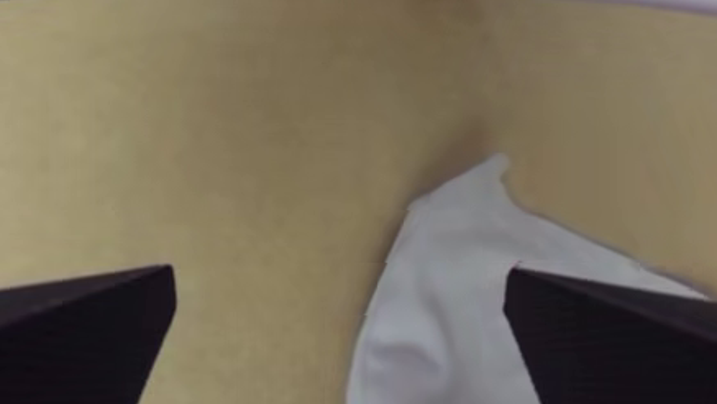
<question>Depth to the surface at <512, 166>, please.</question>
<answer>About 10.7 inches.</answer>
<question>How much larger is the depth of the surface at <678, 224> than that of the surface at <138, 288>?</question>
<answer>About 8.3 inches.</answer>
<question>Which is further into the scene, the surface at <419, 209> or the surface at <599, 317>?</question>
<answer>The surface at <419, 209>.</answer>
